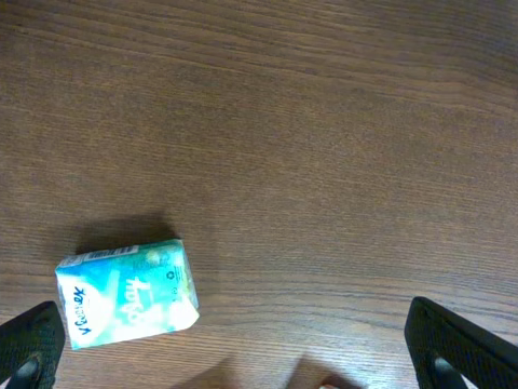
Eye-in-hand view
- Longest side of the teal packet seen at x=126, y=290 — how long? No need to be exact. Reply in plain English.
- In real life, the teal packet seen at x=126, y=290 is about 8 centimeters long.
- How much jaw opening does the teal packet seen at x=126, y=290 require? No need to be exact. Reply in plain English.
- The teal packet seen at x=126, y=290 has a width of 5 centimeters.
